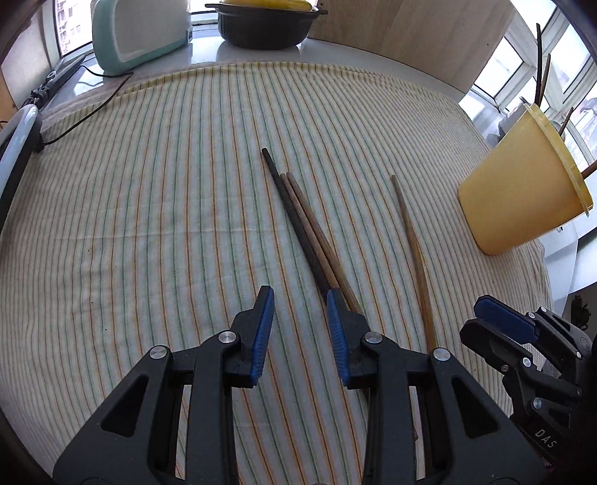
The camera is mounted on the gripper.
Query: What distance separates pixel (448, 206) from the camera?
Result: 7.7 inches
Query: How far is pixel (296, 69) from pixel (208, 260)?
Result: 10.0 inches
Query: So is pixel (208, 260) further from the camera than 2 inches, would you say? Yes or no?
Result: yes
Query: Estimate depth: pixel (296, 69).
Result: 9.0 inches
